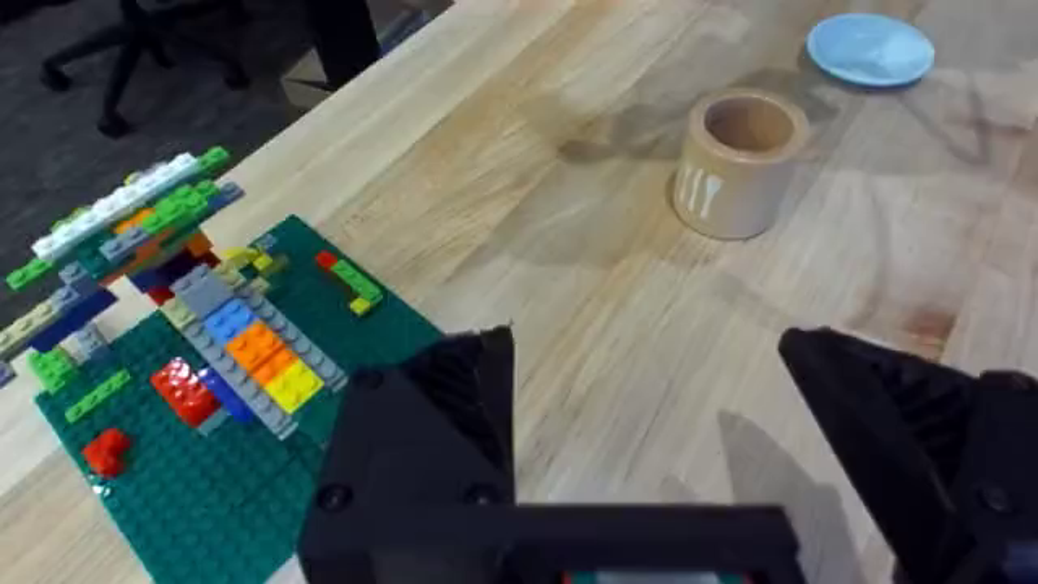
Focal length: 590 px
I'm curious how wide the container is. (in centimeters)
5.7 cm.
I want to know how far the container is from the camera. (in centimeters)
28.3 cm.
